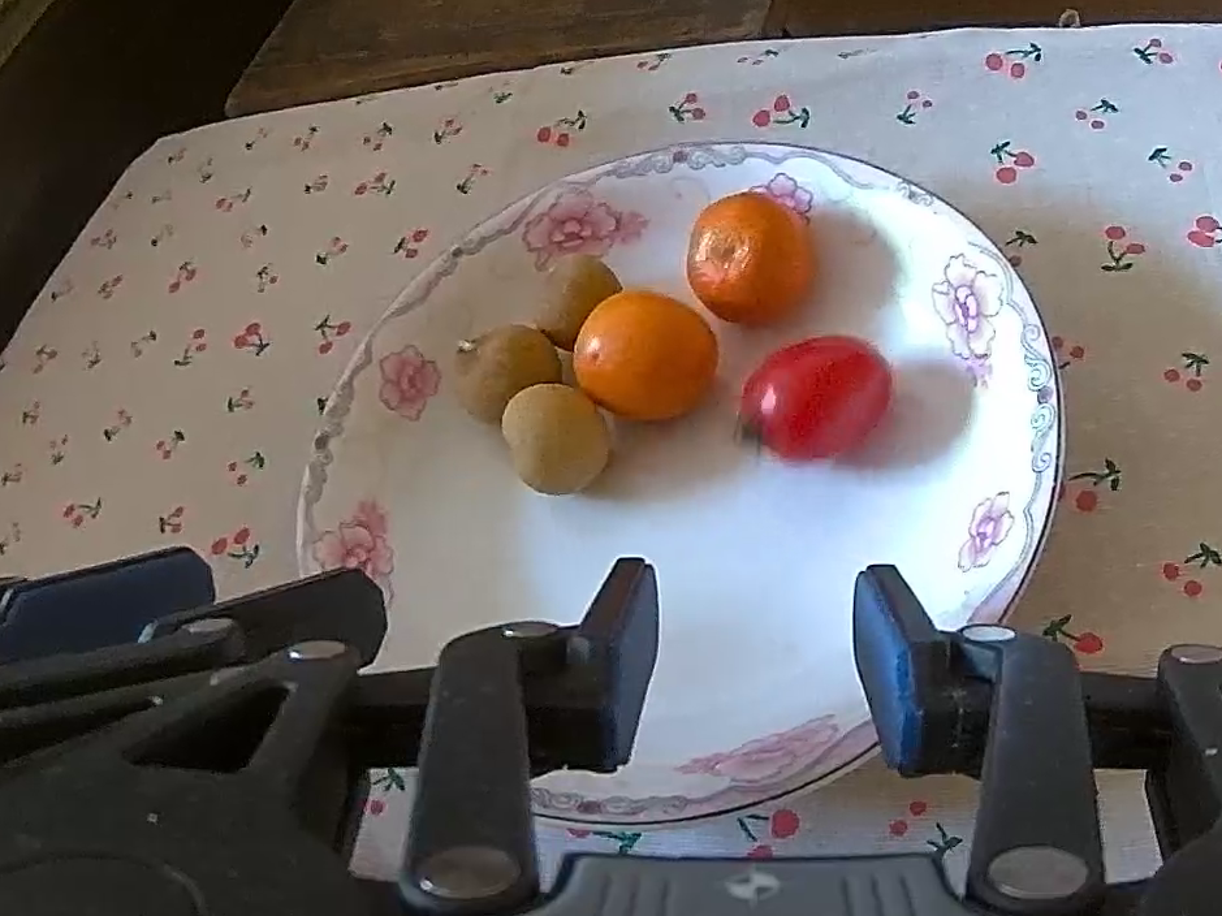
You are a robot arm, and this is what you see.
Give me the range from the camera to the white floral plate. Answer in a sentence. Judging by eye, the white floral plate is 24.7 centimetres from the camera.
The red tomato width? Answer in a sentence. In reality, the red tomato is 3.5 centimetres wide.
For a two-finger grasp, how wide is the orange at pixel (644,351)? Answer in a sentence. For the orange at pixel (644,351), the width is 3.5 centimetres.
